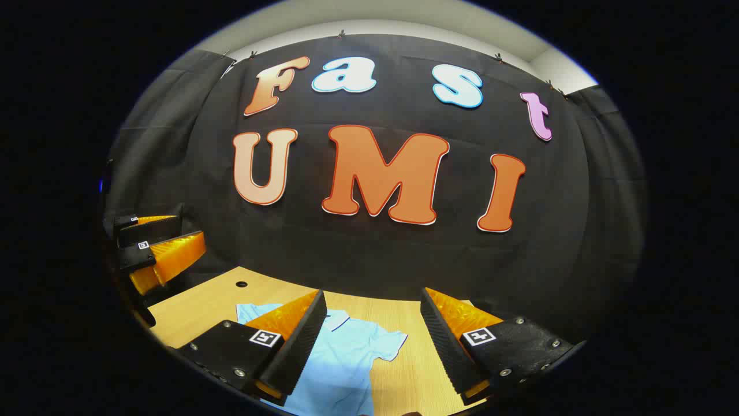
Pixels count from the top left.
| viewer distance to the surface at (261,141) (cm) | 52.8 |
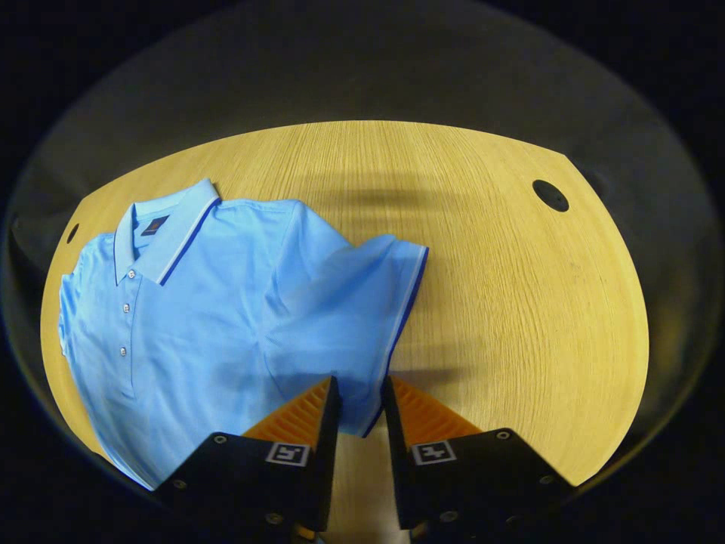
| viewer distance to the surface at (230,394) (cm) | 12.5 |
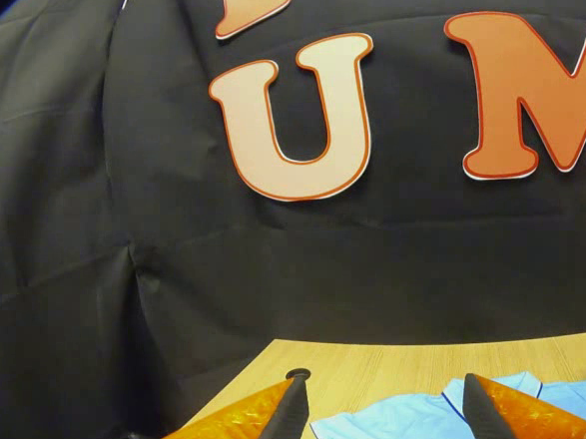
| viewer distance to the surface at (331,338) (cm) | 67.6 |
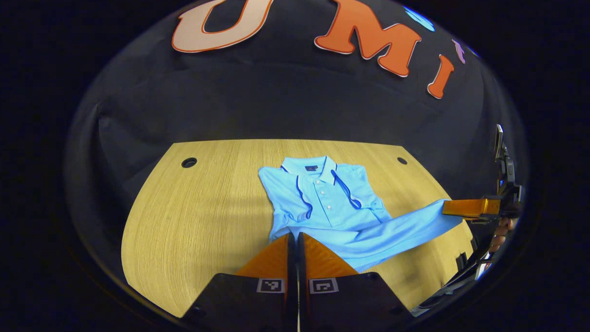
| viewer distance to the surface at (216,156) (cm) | 47.9 |
